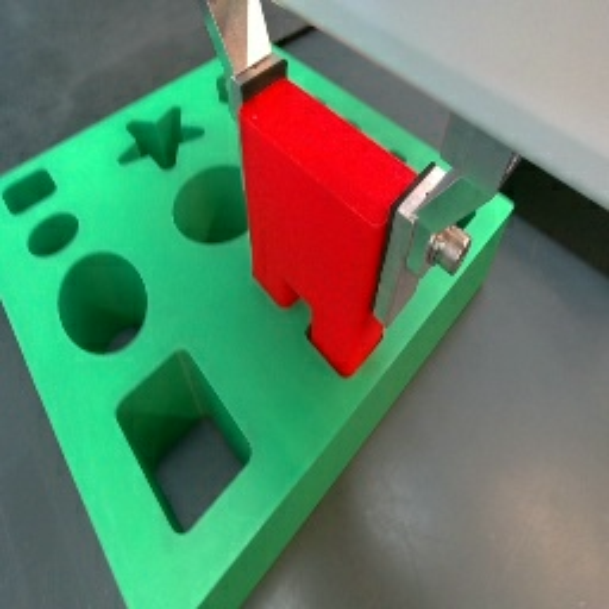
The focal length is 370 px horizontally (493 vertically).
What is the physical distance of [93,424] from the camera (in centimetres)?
15.0

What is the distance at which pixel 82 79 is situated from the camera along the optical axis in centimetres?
30.8

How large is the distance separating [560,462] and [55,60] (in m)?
0.41

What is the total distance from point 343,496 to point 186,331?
0.10 meters

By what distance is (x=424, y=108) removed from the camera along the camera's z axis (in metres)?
0.35

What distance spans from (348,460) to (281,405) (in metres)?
0.05

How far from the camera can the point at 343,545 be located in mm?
173

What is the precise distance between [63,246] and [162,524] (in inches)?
6.08

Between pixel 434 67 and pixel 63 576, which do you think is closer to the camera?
pixel 434 67

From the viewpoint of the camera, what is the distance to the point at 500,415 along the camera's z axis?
20.2 centimetres

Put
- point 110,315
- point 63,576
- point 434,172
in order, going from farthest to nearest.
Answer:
1. point 110,315
2. point 63,576
3. point 434,172

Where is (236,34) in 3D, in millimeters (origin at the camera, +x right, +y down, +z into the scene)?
(-22, -73, 132)

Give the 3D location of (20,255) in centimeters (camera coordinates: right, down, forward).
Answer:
(-14.7, -2.1, 19.6)

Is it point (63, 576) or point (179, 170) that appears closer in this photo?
point (63, 576)

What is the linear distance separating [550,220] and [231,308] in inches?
9.35

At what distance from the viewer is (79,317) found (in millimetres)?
200

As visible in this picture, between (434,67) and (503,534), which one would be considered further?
(503,534)

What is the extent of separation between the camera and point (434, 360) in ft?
0.72

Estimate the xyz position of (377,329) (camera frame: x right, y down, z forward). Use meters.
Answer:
(0.033, 0.007, 0.155)

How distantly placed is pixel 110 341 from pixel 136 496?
114 mm

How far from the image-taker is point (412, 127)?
0.33 m

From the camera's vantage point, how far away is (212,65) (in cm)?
29.4

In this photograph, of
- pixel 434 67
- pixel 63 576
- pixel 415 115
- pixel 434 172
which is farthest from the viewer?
pixel 415 115
